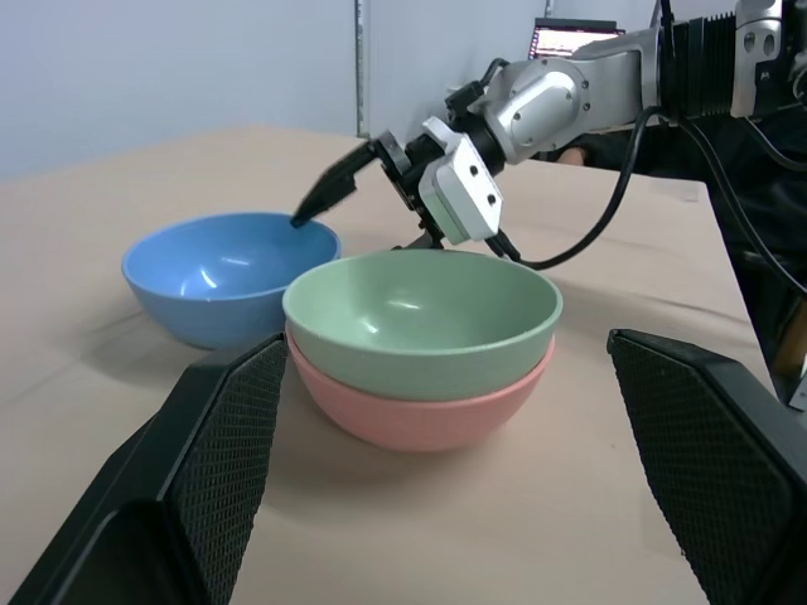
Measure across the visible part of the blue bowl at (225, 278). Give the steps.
Physical size: about 12.1 cm
Edges: (139, 300), (339, 250)
Apparent size = sqrt((339 - 139)^2 + (300 - 250)^2) = 206 px
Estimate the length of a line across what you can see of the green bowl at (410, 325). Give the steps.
Physical size: about 11.3 cm
Edges: (289, 325), (555, 325)
Apparent size = 555 - 289 = 266 px
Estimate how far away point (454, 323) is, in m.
0.30
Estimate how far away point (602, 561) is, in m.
0.19
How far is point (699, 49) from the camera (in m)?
0.28
